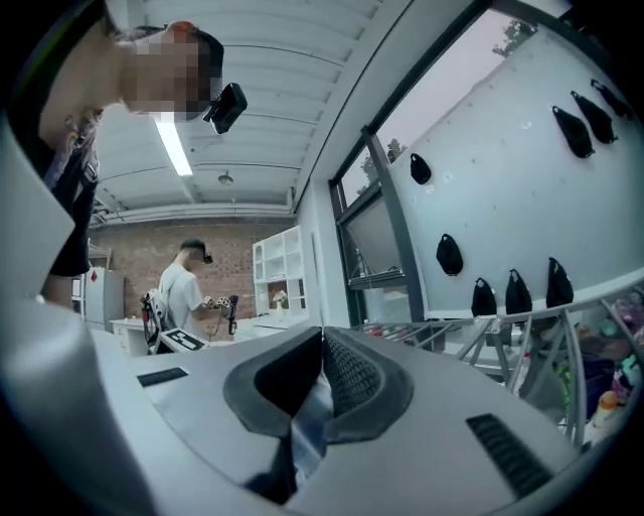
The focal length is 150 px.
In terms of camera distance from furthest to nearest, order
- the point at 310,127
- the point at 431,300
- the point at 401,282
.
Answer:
the point at 310,127
the point at 401,282
the point at 431,300

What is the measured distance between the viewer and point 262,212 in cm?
258.3

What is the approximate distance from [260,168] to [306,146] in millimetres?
789

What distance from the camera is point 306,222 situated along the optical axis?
2.391 metres

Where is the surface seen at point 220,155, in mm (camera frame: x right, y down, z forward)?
(-1371, -1289, 1631)

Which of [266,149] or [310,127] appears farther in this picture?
[266,149]

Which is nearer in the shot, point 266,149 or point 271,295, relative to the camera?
point 266,149

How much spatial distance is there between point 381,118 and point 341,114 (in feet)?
1.316

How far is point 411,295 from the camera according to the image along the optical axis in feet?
3.196

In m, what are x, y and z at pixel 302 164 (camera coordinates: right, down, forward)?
(-0.306, -1.321, 2.137)

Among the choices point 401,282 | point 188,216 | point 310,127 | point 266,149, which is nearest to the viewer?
point 401,282

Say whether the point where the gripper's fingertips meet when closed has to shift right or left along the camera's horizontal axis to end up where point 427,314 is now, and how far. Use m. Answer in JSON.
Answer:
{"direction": "right", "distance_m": 0.753}

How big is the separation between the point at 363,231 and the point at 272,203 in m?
2.152

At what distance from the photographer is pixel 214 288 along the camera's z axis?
7.171 feet

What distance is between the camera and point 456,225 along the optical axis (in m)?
0.747

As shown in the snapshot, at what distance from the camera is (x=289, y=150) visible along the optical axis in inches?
72.58

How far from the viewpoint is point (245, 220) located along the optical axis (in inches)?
106.21

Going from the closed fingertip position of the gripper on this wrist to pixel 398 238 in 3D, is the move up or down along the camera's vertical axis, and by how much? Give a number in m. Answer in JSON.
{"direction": "up", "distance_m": 0.151}

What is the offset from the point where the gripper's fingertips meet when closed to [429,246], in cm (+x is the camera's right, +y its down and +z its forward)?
(75.2, -8.6, 82.9)

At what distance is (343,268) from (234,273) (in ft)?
6.058

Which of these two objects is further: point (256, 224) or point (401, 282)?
point (256, 224)

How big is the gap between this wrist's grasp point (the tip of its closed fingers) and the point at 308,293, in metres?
1.714

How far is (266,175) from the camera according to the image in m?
2.244

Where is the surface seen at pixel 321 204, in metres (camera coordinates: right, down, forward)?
(-0.013, -0.639, 2.012)

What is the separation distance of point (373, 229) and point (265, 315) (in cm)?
188.1

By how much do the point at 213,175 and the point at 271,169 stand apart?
3.020ft

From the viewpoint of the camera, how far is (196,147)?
4.514 feet
